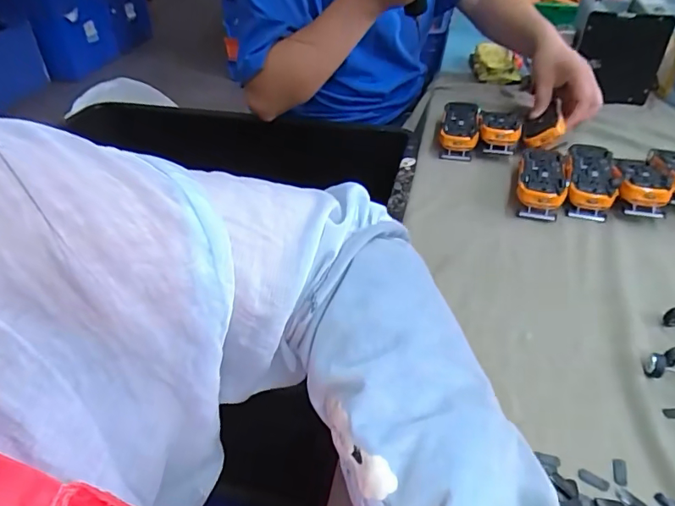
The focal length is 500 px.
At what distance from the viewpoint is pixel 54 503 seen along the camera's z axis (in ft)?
0.695

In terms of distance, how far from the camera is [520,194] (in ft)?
1.870

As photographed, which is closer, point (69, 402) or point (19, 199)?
point (19, 199)

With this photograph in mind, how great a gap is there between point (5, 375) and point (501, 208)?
0.538m

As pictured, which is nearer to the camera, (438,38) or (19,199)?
(19,199)

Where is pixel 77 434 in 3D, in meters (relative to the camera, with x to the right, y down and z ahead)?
(-0.124, 0.087, 0.236)

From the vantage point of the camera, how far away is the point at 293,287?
0.271 meters

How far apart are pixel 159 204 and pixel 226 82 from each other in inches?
94.69

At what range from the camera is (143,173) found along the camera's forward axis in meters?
0.237

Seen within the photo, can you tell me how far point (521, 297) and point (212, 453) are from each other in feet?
1.018

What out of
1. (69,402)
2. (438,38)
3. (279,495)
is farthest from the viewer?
(438,38)

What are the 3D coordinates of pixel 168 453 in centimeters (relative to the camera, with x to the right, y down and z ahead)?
(-10.9, 13.0, 32.0)

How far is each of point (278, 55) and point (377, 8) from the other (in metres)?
0.151

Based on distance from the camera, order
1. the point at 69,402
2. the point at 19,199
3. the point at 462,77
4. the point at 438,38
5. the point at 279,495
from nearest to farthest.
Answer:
the point at 19,199, the point at 69,402, the point at 279,495, the point at 462,77, the point at 438,38

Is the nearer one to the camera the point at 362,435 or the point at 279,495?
the point at 362,435

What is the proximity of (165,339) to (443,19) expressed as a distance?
1.086 metres

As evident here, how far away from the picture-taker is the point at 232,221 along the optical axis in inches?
10.16

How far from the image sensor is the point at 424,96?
2.862 feet

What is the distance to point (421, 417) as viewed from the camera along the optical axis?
251 millimetres

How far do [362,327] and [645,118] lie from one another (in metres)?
0.726

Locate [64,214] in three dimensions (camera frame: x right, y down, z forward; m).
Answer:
(-0.112, -0.016, 0.204)

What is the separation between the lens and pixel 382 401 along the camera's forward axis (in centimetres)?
25.4

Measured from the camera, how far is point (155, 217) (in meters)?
0.229
